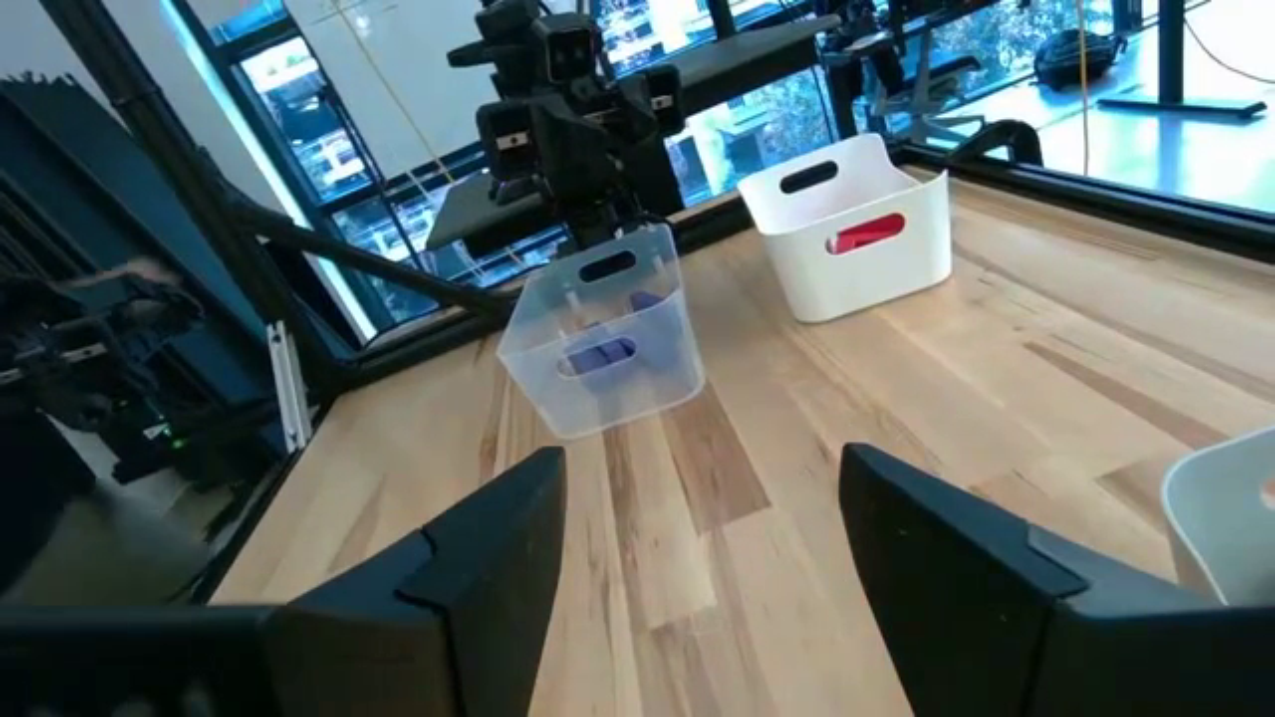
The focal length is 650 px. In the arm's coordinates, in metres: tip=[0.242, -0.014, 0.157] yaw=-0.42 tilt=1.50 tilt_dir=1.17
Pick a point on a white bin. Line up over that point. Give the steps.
White bin: pixel (851, 220)
Going straight down, the gripper lands: below the image
Error right in the image ~ 0.109 m
Error up in the image ~ 0.364 m
Image right, in the arm's axes = (cos(yaw), sin(yaw)) = (cos(-0.42), sin(-0.42)) = (0.913, -0.408)
Image up, in the arm's axes = (-sin(yaw), cos(yaw)) = (0.408, 0.913)
Move = error right * image right + error up * image up = 0.109 * (0.913, -0.408) + 0.364 * (0.408, 0.913) = (0.248, 0.288) m
Goal = tip + move = (0.242, -0.014) + (0.248, 0.288) = (0.490, 0.274) m
Distance to move = sqrt(0.248**2 + 0.288**2) = 0.380 m
Lined up to begin with (within 0.02 m)? 0.380 >= 0.02, so no
